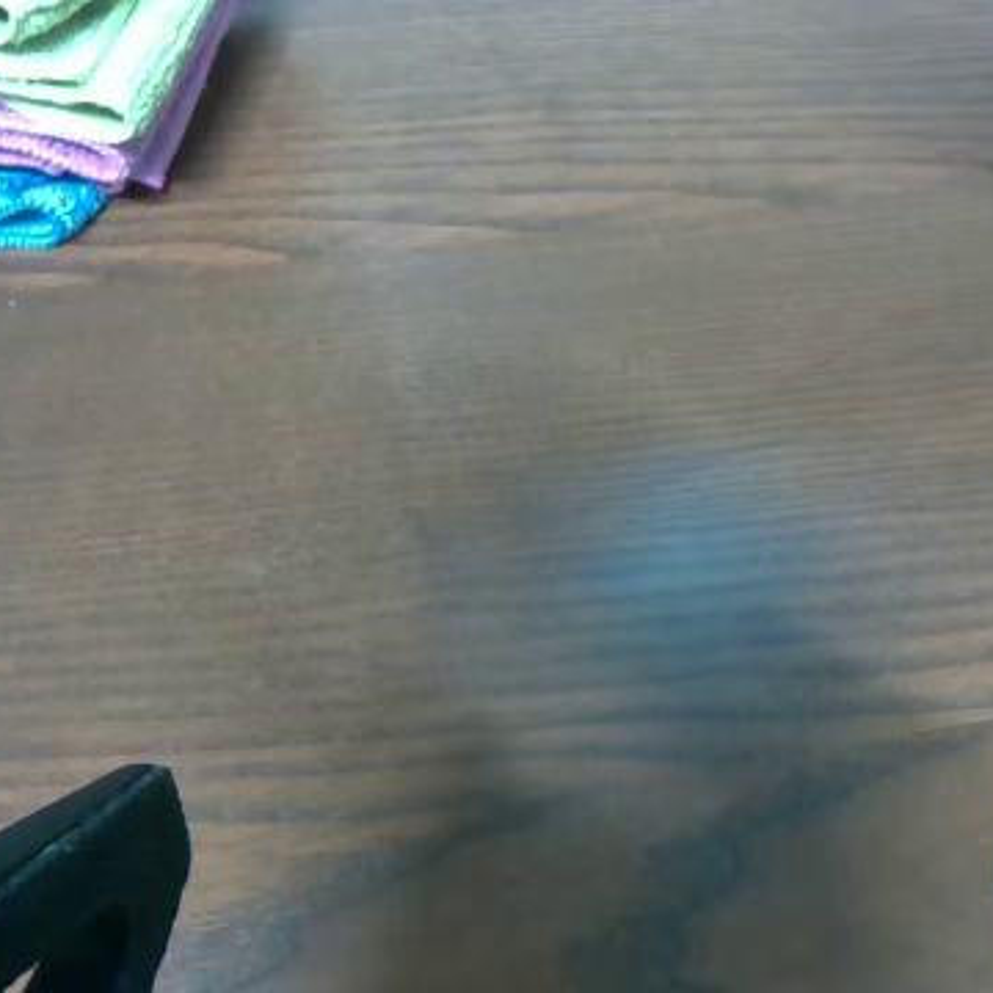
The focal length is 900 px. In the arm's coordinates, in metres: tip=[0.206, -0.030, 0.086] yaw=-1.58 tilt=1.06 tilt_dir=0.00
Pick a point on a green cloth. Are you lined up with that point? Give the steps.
Green cloth: at (81, 78)
Going straight down, the gripper lands at: (583, 951)
Offset right in the picture ≈ -0.147 m
Offset up in the picture ≈ 0.218 m
Picture right, in the arm's axes = (cos(yaw), sin(yaw)) = (cos(-1.58), sin(-1.58)) = (-0.009, -1.000)
Picture up, in the arm's axes = (-sin(yaw), cos(yaw)) = (1.000, -0.009)
Move = offset right × picture right + offset up × picture up = -0.147 × (-0.009, -1.000) + 0.218 × (1.000, -0.009) = (0.219, 0.145) m
Target = tip + move = (0.206, -0.030) + (0.219, 0.145) = (0.425, 0.115) m
Length of the move = √(0.219² + 0.145²) = 0.263 m
Lined up (within 0.02 m)? 0.263 ≥ 0.02, so no
